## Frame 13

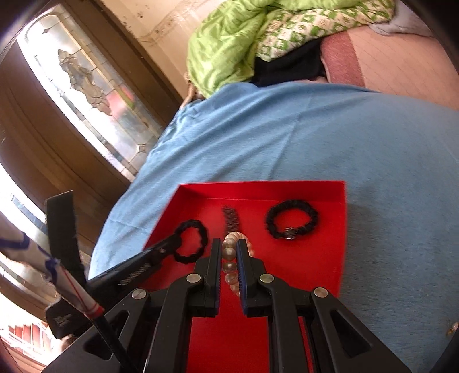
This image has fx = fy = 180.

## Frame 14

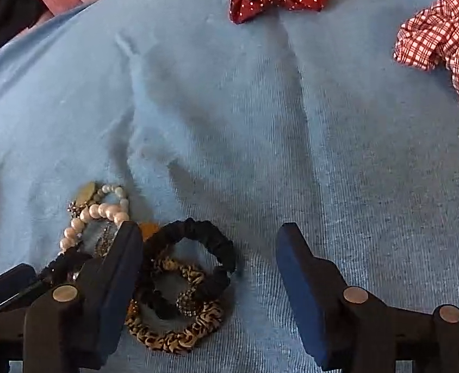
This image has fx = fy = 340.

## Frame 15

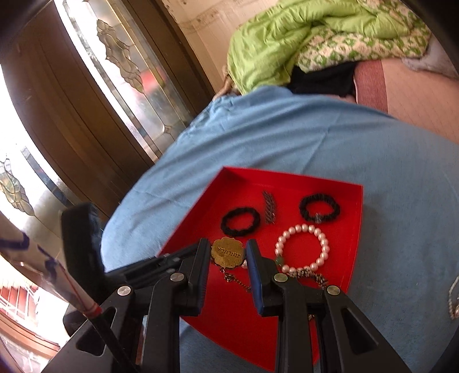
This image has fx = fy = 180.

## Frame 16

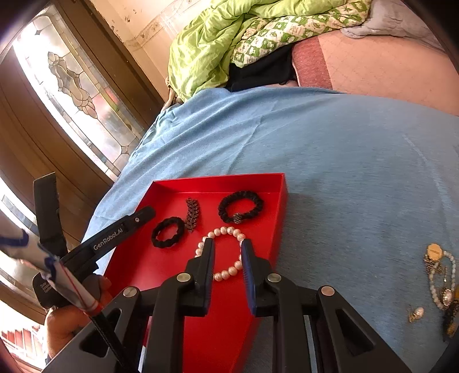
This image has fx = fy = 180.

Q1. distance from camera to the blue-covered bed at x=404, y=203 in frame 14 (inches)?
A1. It's 5.7 inches away.

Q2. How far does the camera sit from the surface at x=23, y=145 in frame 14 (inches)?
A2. 13.1 inches, roughly.

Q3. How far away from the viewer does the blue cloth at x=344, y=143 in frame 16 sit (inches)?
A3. Close to 8.9 inches.

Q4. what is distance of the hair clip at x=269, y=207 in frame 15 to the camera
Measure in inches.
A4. That's 9.9 inches.

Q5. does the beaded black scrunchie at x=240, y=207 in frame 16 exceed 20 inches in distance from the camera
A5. no

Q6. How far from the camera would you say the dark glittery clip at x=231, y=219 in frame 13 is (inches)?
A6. Close to 8.6 inches.

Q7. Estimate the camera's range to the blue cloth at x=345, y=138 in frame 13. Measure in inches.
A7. 8.7 inches.

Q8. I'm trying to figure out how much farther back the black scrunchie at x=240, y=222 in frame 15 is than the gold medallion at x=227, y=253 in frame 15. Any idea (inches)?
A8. Something like 5.9 inches.

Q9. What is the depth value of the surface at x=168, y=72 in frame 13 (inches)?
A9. The depth is 33.2 inches.

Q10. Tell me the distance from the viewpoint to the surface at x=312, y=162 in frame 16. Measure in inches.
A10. Depth: 9.2 inches.

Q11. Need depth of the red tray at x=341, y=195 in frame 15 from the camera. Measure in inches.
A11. That's 8.3 inches.

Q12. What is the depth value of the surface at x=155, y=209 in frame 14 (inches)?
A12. The surface at x=155, y=209 in frame 14 sits about 8.3 inches away.

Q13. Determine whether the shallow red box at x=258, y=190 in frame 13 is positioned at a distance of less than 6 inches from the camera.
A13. no

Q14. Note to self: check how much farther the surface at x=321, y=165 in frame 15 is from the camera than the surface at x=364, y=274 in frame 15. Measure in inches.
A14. Just about 5.3 inches.

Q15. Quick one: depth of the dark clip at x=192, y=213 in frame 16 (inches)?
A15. Maybe 10.0 inches.

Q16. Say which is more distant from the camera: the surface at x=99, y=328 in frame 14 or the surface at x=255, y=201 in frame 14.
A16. It would be the surface at x=255, y=201 in frame 14.

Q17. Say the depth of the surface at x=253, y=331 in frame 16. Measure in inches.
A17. Maybe 4.7 inches.

